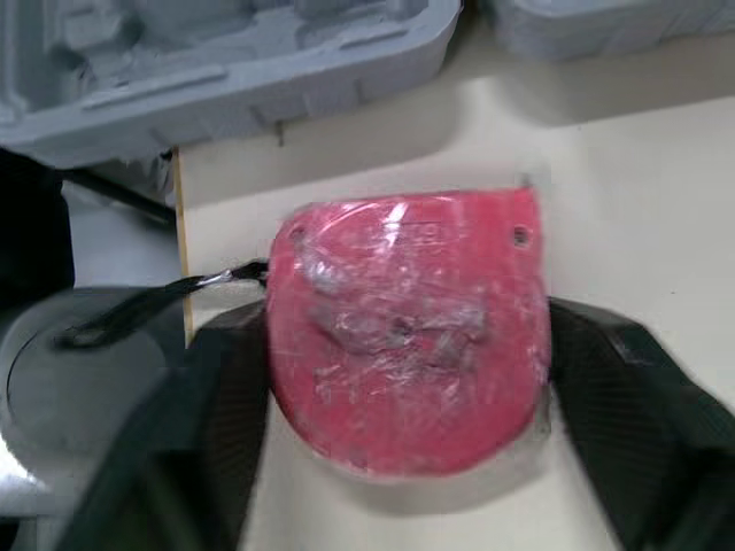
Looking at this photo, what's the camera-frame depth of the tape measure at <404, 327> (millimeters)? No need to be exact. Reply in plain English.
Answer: That's 84 millimetres.
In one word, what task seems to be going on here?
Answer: Grasping
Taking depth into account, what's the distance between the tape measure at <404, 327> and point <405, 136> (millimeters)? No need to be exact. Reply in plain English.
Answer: approx 53 millimetres
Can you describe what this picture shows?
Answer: A shiny, scuffed red object with a flat top edge and a rounded bottom sits between dark gripper fingers above a pale surface, with grey molded trays behind it.
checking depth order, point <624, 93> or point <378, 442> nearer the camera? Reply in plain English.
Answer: Looks like point <378, 442>.
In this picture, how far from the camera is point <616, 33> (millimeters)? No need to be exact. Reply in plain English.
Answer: It's 103 millimetres away.
